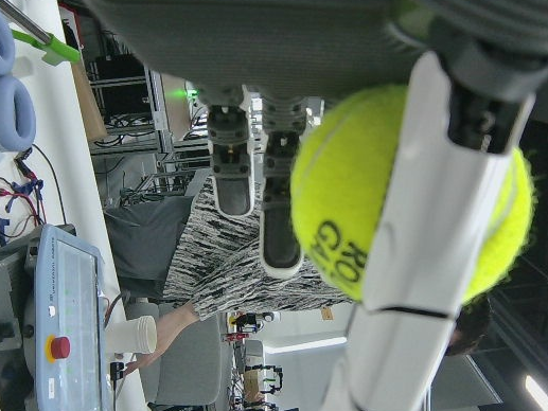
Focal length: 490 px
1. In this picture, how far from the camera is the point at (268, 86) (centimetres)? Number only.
9.8
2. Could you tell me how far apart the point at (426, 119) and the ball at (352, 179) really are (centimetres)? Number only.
2.2
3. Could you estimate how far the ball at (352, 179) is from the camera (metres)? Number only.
0.094
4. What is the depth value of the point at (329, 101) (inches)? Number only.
4.4
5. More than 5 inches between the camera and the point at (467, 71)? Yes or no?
no
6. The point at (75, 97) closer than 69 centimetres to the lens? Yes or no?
no
